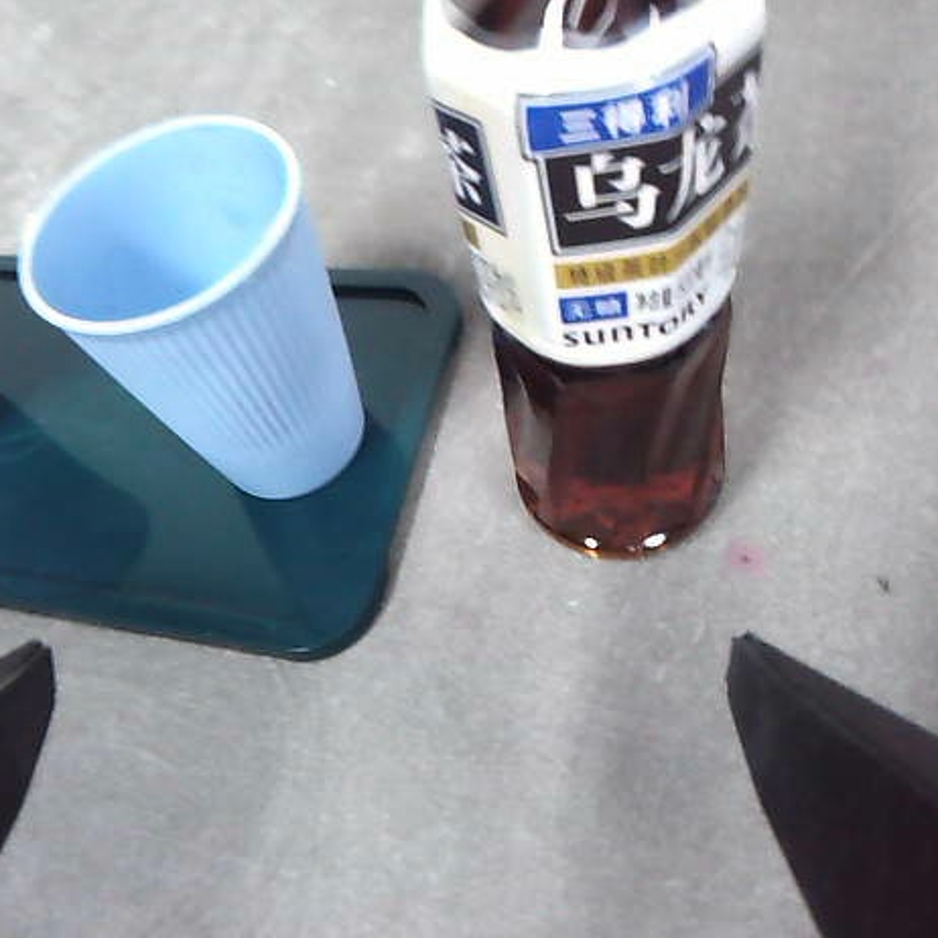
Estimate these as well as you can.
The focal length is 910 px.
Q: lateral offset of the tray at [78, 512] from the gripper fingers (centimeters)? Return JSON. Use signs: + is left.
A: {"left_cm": 11.5}
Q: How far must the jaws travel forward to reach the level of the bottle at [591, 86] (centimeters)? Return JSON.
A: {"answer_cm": 5.6}
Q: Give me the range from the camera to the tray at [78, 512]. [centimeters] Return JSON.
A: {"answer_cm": 33.7}
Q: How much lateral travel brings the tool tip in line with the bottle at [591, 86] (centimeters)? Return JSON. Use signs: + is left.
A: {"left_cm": -3.2}
